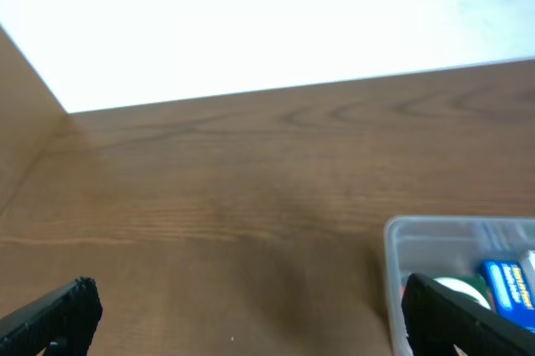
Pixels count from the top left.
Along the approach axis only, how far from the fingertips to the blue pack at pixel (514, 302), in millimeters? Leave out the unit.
156
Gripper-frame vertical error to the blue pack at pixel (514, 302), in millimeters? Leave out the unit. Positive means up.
-173
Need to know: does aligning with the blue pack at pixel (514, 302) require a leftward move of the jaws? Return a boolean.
False
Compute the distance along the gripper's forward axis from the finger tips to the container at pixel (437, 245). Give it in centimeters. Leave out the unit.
20.1
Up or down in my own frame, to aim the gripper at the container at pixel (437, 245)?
down
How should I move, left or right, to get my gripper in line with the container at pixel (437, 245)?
right
